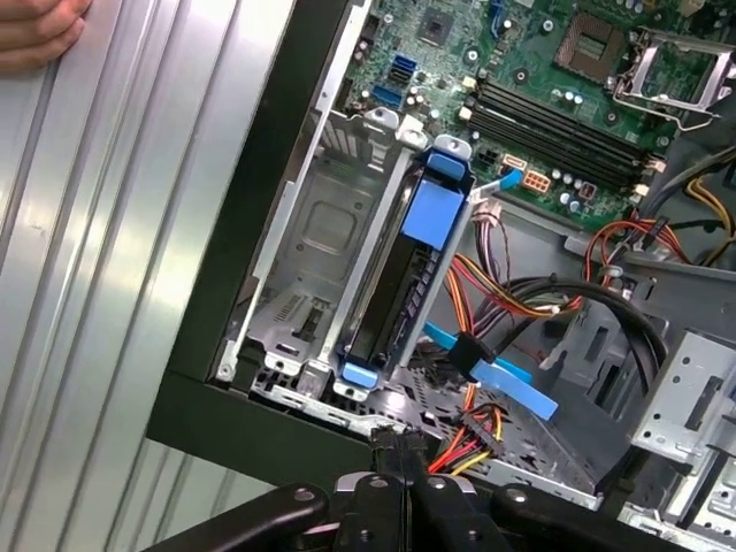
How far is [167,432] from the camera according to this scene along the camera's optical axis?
204 mm

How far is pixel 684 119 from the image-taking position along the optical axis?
322mm

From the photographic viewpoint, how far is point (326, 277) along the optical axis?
0.366 metres

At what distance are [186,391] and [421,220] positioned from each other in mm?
131

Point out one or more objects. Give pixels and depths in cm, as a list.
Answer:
- disk (391, 293): 21.7 cm
- ribbed bench (116, 231): 36.7 cm

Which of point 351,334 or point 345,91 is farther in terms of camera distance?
point 345,91

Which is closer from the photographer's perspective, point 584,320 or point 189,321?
point 189,321

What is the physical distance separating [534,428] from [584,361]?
61mm

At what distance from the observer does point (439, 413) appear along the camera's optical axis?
0.913 feet

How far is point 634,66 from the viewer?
0.326 meters

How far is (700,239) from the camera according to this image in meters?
0.360

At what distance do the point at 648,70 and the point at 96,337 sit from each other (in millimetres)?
484

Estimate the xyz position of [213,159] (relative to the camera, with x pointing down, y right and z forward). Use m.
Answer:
(-0.097, -0.123, 0.360)

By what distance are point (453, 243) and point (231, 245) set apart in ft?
0.337

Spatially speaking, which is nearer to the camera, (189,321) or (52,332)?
(189,321)

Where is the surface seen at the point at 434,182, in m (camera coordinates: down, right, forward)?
(-0.045, 0.030, 0.207)

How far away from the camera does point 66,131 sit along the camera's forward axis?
0.355 m

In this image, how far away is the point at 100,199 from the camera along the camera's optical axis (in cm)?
36.3
